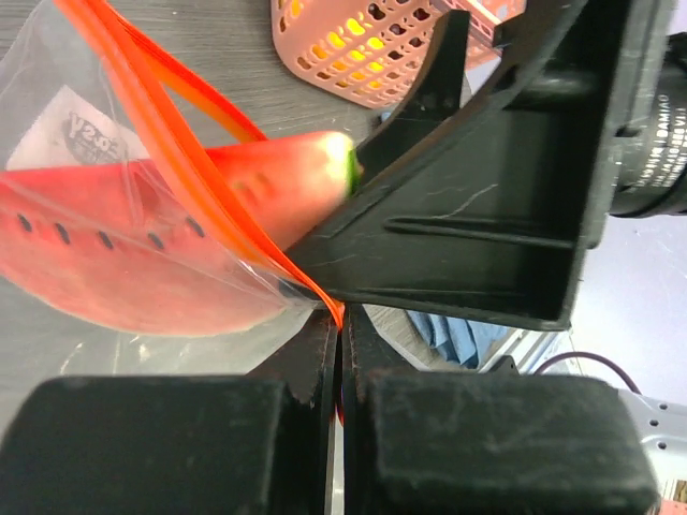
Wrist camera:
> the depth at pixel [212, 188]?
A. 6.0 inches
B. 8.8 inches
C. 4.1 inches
C
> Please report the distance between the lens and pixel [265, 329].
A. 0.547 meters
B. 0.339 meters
B
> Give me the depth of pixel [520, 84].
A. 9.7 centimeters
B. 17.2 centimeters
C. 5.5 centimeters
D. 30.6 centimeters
A
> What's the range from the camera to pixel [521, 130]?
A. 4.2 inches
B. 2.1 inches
A
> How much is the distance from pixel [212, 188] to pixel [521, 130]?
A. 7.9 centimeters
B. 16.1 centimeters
A
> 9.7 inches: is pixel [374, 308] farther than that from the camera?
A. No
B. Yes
B
